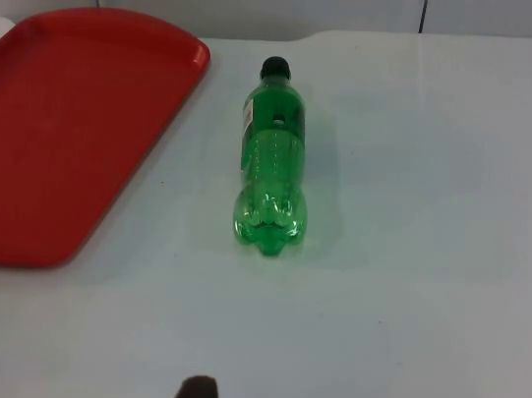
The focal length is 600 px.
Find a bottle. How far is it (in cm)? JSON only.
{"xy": [269, 208], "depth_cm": 47.4}
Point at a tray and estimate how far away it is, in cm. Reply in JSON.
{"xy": [49, 122], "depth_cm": 63.3}
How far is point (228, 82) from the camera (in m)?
0.673
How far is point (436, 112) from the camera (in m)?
0.620
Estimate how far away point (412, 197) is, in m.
0.543
